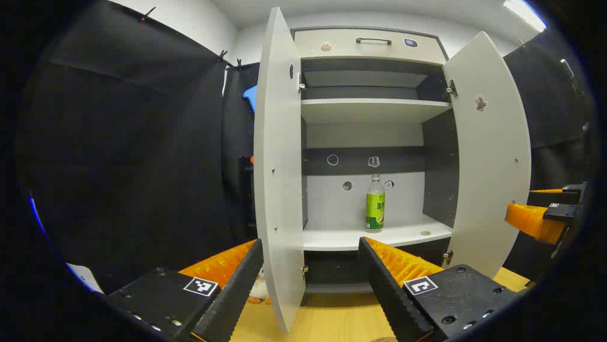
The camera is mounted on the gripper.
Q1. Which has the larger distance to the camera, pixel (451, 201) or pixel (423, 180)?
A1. pixel (423, 180)

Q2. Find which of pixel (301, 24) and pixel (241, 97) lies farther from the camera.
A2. pixel (301, 24)

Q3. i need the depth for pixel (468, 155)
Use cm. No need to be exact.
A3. 34

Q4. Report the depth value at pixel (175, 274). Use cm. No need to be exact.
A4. 7

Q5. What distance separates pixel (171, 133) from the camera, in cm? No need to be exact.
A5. 66

